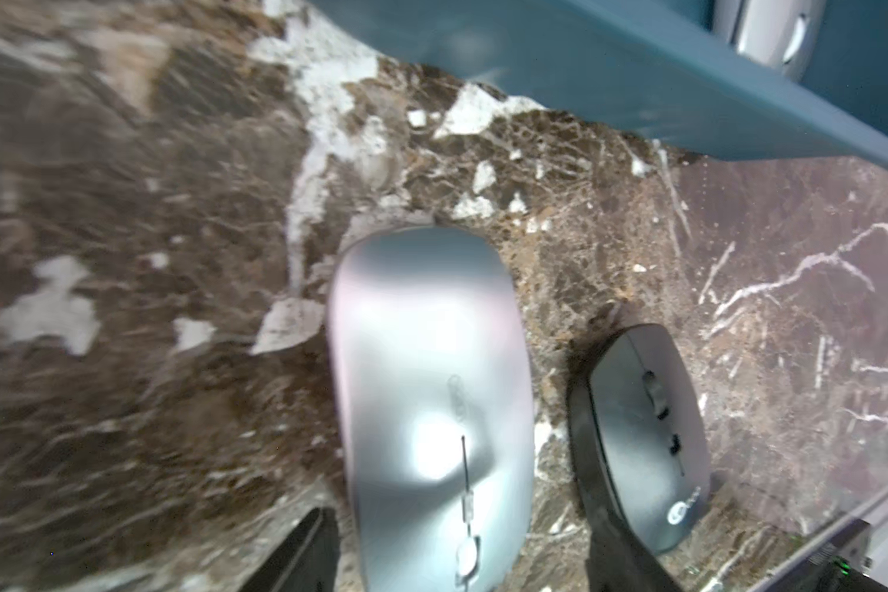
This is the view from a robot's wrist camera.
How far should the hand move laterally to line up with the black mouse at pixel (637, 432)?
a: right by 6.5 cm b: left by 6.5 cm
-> a
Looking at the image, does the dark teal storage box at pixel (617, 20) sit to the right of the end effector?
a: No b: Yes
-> b
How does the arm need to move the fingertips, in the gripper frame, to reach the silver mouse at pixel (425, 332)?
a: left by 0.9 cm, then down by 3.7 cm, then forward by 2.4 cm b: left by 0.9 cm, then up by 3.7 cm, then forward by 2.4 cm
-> b
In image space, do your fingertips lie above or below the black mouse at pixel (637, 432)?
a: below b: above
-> a
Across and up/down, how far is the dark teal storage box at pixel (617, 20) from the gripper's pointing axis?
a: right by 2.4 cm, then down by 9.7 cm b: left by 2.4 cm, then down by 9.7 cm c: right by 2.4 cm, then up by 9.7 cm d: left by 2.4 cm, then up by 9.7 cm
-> c
